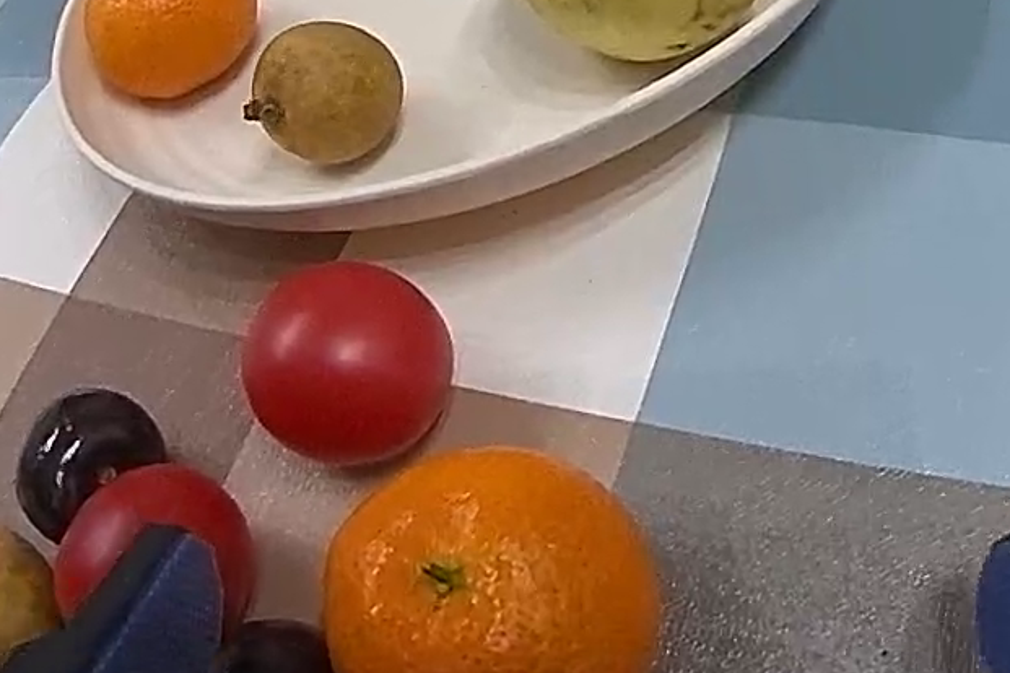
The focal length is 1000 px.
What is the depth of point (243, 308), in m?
0.182
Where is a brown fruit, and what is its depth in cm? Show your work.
Location: (327, 90)
Edge pixels: (297, 154), (360, 29)
Size in pixels = √((360 - 297)² + (154 - 29)²) = 140 px
True size ≈ 2.6 cm
Depth = focal length × true size / size in pixels = 1000 × 2.6 / 140 = 18.6 cm
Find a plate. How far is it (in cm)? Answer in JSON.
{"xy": [509, 111], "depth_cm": 19.2}
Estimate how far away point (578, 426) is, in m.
0.152
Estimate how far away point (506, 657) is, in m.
0.102
